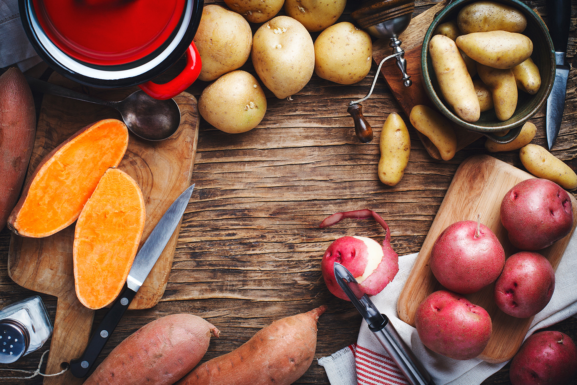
I need the length of the yellow potato @ (454, 78).
A: 165 millimetres
B: 83 millimetres
B
Is the halved sweet potato @ (107, 239) small enough across to fit a 100 millimetres opening?
A: No
B: Yes
B
Out of the paring knife @ (132, 282) and the halved sweet potato @ (107, 239), which has the greater longest dimension?
A: the paring knife
B: the halved sweet potato
A
